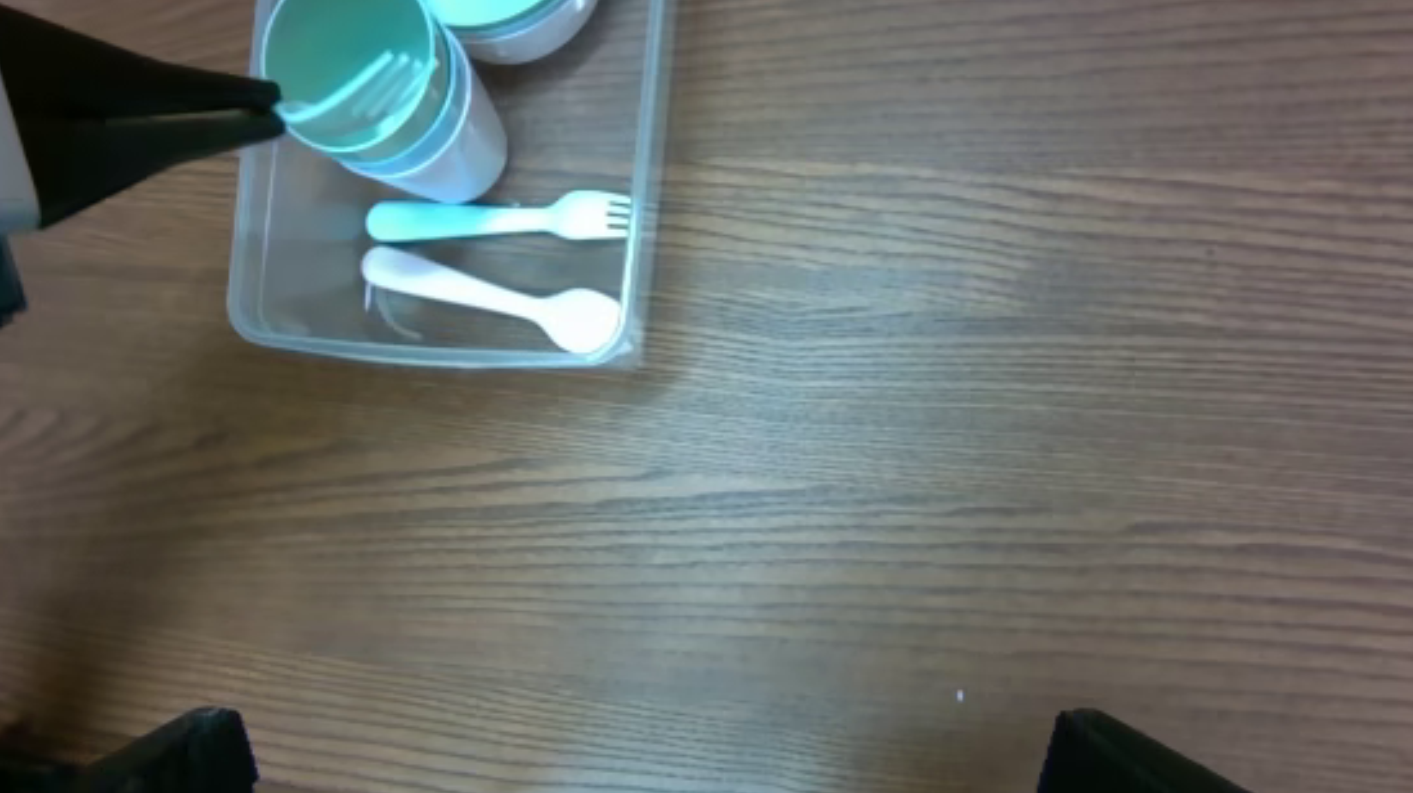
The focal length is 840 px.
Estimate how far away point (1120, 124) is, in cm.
39.6
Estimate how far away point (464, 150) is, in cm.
38.7
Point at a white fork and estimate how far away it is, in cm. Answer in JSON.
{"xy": [585, 214], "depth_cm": 42.5}
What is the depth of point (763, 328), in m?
0.424
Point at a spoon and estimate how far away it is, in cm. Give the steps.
Pixel: (575, 315)
Endpoints: (364, 267), (619, 331)
Span in pixels = sqrt((619 - 364)^2 + (331 - 267)^2) = 263 px
Real span: about 14.5 cm
Depth = focal length * real span / span in pixels = 840 * 14.5 / 263 = 46.3 cm
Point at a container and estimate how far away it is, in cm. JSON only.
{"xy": [585, 99], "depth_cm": 44.6}
